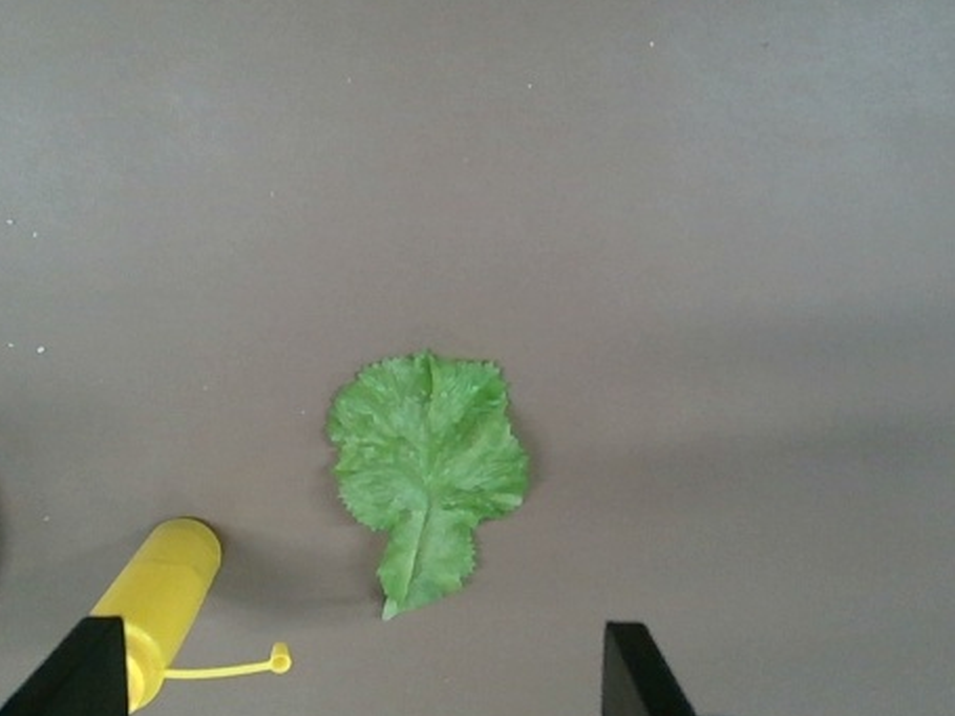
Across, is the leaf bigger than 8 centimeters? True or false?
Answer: True.
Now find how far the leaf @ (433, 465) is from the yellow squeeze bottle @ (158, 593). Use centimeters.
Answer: Roughly 17.1 centimeters.
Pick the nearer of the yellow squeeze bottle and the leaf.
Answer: The yellow squeeze bottle.
